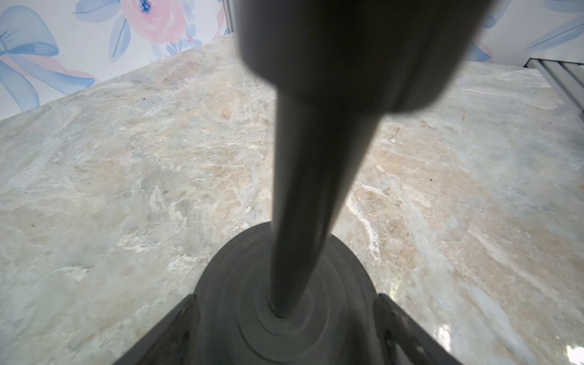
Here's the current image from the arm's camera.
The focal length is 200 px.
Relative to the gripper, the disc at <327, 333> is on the right.
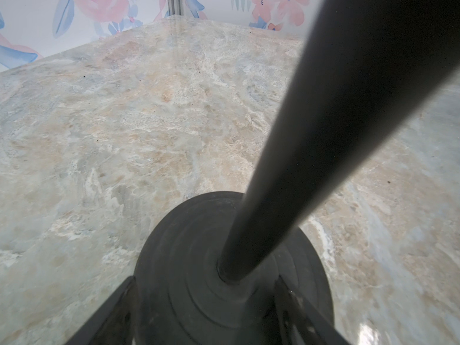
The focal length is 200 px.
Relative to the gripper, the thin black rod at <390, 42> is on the right.
